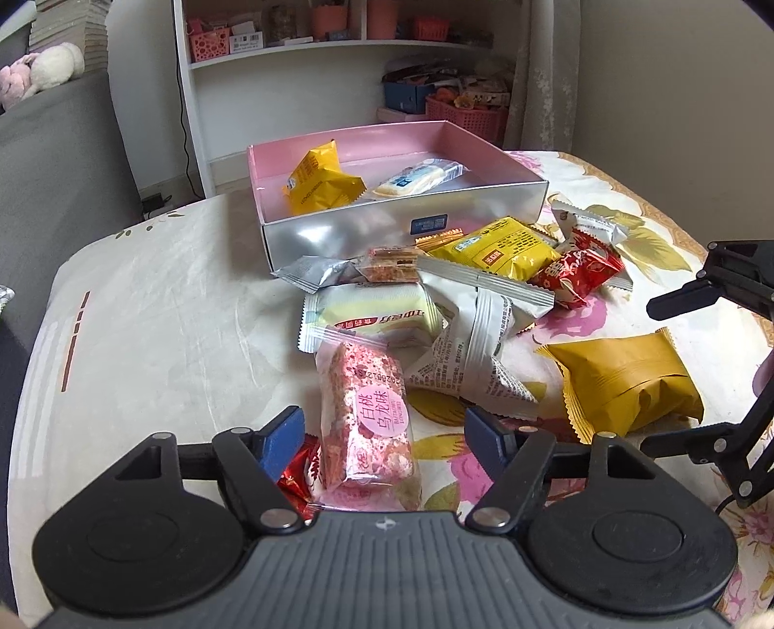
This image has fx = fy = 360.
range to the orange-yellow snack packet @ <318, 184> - 261 millimeters.
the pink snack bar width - 37 millimeters.
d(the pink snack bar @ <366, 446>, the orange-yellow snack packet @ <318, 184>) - 206 millimeters.
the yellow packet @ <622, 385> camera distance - 148 millimeters.
